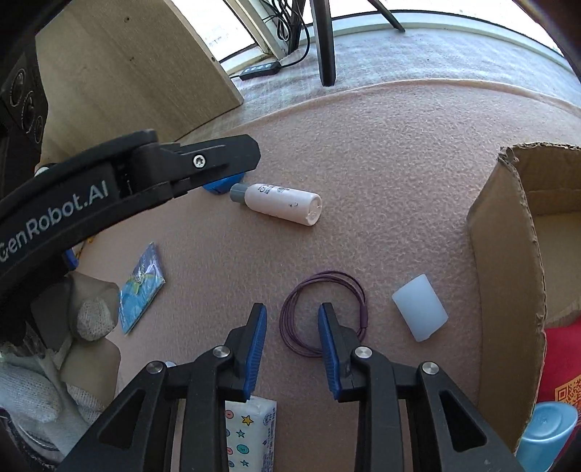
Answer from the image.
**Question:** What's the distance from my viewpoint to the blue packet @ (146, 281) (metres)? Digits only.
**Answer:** 0.200

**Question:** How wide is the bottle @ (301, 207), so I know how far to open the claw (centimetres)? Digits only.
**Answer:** 2.0

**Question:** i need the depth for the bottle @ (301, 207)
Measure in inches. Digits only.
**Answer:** 5.2

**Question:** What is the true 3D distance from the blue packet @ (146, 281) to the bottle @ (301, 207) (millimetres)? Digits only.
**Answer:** 184

